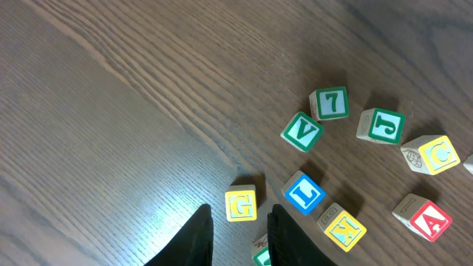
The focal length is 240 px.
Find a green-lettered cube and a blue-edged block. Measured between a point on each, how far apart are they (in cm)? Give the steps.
Green-lettered cube: pixel (303, 131), depth ≈ 23.6 cm
Blue-edged block: pixel (304, 194), depth ≈ 23.5 cm
Gap across the image ≈ 6.2 cm
Depth gap = 23.6 − 23.5 = 0.1 cm
Total distance = √(gap across the image² + depth gap²) = √(6.2² + 0.1²) = 6.2 cm
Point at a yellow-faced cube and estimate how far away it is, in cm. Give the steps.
Pixel: (240, 194)
Opposite edges: (225, 204), (255, 202)
Apparent span = √((255 − 225)² + (204 − 202)²) = 30 px
Real span ≈ 3.0 cm
Depth = focal length × real span ÷ apparent span = 240 × 3.0 ÷ 30 = 24.0 cm
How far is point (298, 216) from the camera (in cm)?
26.5
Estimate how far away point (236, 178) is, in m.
0.271
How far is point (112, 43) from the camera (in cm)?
28.7
